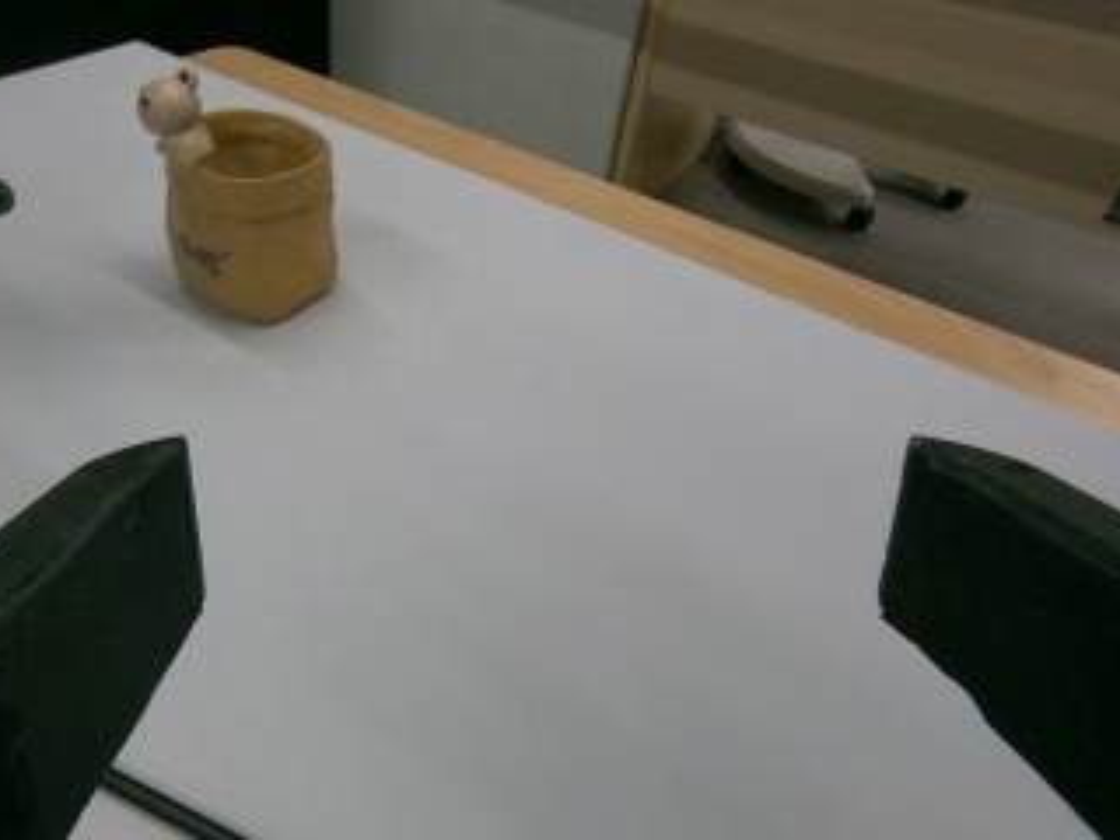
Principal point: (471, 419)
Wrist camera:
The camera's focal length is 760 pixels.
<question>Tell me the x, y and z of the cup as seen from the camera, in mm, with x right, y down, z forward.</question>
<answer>(-94, -90, 331)</answer>
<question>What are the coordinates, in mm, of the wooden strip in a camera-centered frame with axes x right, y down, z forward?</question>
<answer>(206, -101, 495)</answer>
